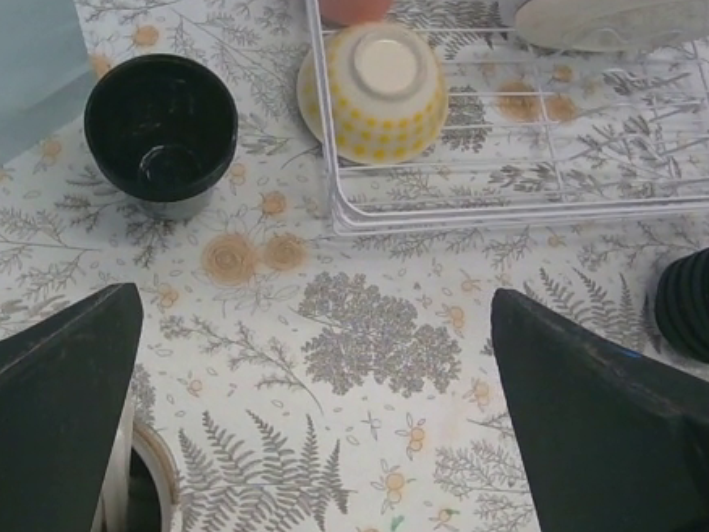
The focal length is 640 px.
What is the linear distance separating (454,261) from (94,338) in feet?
1.352

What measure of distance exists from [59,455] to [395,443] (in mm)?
384

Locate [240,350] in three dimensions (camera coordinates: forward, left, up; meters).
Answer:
(0.457, 0.082, -0.060)

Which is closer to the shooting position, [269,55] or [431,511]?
[431,511]

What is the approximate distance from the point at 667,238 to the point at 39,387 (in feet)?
1.861

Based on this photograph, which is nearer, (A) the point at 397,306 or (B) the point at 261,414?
(B) the point at 261,414

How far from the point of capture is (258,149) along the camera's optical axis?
1.620 feet

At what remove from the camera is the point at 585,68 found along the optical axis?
0.584 meters

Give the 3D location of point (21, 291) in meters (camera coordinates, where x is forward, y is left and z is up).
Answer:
(0.431, 0.232, -0.018)

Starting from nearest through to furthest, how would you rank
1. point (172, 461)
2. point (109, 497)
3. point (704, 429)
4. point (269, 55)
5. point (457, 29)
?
point (704, 429) < point (109, 497) < point (172, 461) < point (269, 55) < point (457, 29)

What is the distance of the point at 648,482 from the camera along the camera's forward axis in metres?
0.083

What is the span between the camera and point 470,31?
0.565 m

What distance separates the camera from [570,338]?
0.111m

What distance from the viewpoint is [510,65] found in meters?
0.566

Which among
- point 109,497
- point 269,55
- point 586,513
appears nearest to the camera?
point 586,513

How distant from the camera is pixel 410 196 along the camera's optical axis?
0.515 m

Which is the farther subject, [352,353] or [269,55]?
[269,55]

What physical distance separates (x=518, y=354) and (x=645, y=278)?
465 millimetres

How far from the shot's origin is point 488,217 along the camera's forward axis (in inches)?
20.07

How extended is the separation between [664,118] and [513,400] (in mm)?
544

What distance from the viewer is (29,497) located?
94mm

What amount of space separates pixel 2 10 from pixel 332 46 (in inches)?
8.86

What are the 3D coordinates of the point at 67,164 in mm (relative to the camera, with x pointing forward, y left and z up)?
(457, 214, 76)
